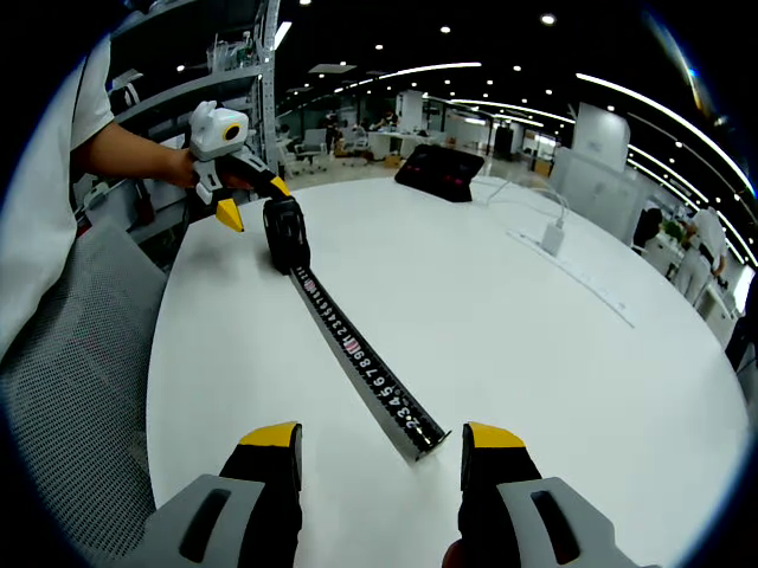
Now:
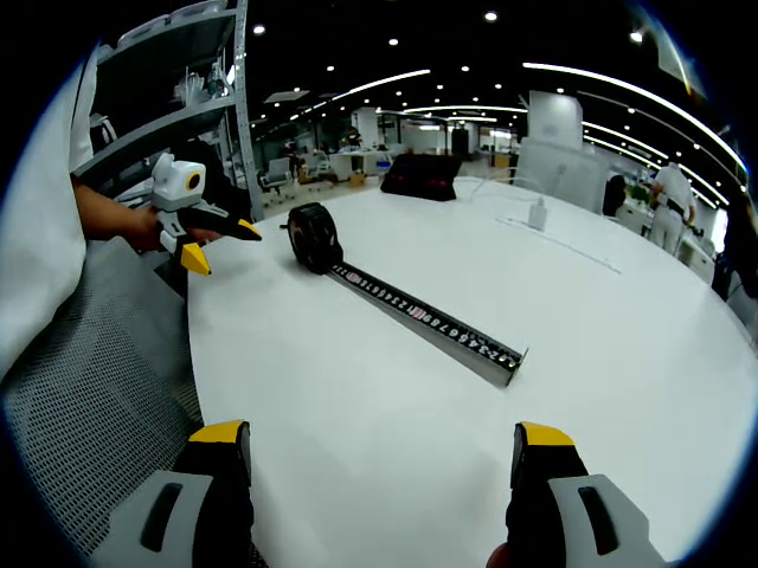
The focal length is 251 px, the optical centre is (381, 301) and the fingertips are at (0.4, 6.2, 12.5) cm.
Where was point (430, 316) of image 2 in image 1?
[363, 353]
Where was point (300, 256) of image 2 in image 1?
[271, 250]
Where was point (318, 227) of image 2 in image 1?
[282, 226]
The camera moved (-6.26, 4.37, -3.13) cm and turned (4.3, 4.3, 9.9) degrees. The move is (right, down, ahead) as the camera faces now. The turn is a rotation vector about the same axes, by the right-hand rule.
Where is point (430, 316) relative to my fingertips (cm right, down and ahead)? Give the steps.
In image 1: (363, 353)
Lens distortion: small
Without the rotation = (363, 353) rotated by (-4.3, -4.3, -9.9) degrees = (355, 377)
Disparity in x = 355 - 430 = -75 px
Pixels from centre = 355 - 381 = -26 px
Depth = (focal length × move right - pixels from centre × move ahead) / disparity = (251 × (-6.26) - (-26) × (-3.13)) / (-75) = (-1571.26 - 81.38) / (-75) = -1652.64 / (-75) = 22.0 cm
Right of the camera = (x - centre x) × depth / focal length = (430 - 381) × 22.0 / 251 = 4.3 cm
Down from the camera = (y - centre y) × depth / focal length = (316 - 301) × 22.0 / 251 = 1.3 cm
Offset = (right, down, depth) - fingertips = (4.3, 1.3, 22.0) - (0.4, 6.2, 12.5) = (3.9, -4.9, 9.5) cm
Between the fingers? no
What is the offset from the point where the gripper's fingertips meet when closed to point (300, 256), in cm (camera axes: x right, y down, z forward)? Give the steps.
In image 1: (271, 250)
Lens distortion: too large to triangulate
Depth by eye ≈ 33.2 cm
Right of the camera ≈ -11.2 cm
Down from the camera ≈ -6.3 cm
Offset = (right, down, depth) - fingertips = (-11.2, -6.3, 33.2) - (0.4, 6.2, 12.5) = (-11.6, -12.5, 20.7) cm
Between the fingers? no
